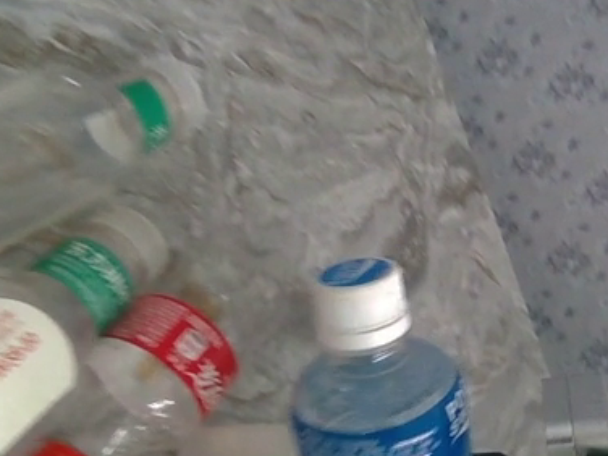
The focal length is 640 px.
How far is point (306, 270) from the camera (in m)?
0.432
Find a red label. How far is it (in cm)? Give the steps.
Position in the image: (160, 325)
Edge pixels: (133, 307), (227, 385)
Span in pixels = √((227 − 133)² + (385 − 307)²) = 122 px
Actual span ≈ 5.5 cm
Distance = focal length × actual span / span in pixels = 640 × 5.5 / 122 = 28.9 cm
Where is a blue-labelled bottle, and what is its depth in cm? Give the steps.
Position in the image: (379, 416)
Edge pixels: (296, 434), (468, 421)
Span in pixels = √((468 − 296)² + (434 − 421)²) = 172 px
Actual span ≈ 5.9 cm
Distance = focal length × actual span / span in pixels = 640 × 5.9 / 172 = 22.0 cm
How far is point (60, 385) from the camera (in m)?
0.235
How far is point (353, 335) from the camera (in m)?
0.212
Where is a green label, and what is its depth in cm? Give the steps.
Position in the image: (81, 262)
Edge pixels: (58, 247), (125, 308)
Span in pixels = √((125 − 58)² + (308 − 247)²) = 91 px
Actual span ≈ 3.8 cm
Distance = focal length × actual span / span in pixels = 640 × 3.8 / 91 = 26.7 cm
